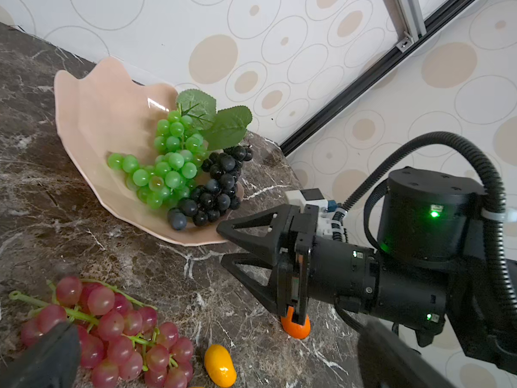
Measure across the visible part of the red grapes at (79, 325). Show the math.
Real span ≈ 15.3 cm
Edges: (13, 292), (189, 381)
Span in pixels = √((189 - 13)² + (381 - 292)²) = 197 px
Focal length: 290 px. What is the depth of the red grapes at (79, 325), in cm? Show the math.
Distance from the camera = focal length · real span / span in pixels = 290 · 15.3 / 197 = 22.5 cm
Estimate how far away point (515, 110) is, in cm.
60.8
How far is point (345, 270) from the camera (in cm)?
25.4
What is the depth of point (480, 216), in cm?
20.6
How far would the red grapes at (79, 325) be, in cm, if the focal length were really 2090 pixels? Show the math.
Distance from the camera = focal length · real span / span in pixels = 2090 · 15.3 / 197 = 162.3 cm
